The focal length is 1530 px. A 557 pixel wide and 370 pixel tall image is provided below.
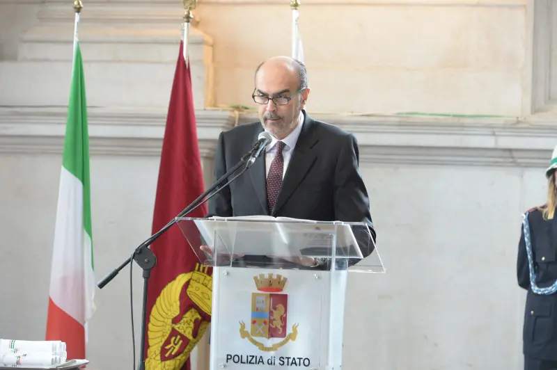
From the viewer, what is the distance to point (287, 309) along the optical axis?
4940 millimetres

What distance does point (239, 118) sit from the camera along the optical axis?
9178 mm

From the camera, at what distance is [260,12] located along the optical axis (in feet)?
31.6

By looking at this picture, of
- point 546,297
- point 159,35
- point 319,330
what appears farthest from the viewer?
point 159,35

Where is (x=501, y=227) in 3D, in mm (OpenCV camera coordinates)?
(1327, 251, 9082)

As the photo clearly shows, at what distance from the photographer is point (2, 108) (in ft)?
30.1

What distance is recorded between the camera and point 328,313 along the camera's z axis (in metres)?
4.91

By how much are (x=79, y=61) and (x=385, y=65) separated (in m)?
2.14

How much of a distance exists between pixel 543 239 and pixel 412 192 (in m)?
1.33

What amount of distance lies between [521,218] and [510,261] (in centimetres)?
27

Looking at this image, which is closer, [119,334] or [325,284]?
[325,284]

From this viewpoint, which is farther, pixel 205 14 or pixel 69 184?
pixel 205 14

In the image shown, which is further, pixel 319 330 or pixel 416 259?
pixel 416 259

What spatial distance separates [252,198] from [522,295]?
350cm

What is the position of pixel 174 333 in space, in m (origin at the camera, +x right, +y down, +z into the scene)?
(-0.52, 0.74, 7.60)

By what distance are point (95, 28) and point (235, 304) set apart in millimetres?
4789

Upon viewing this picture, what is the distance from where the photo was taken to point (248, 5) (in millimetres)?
9635

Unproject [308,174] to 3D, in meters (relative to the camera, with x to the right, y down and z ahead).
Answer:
(0.12, -0.04, 5.96)

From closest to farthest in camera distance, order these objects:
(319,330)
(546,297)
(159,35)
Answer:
(319,330), (546,297), (159,35)

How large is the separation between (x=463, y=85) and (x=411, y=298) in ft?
4.37

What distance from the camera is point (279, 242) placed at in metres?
4.92

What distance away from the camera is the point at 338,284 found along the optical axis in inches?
196

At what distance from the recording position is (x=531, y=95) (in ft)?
30.0
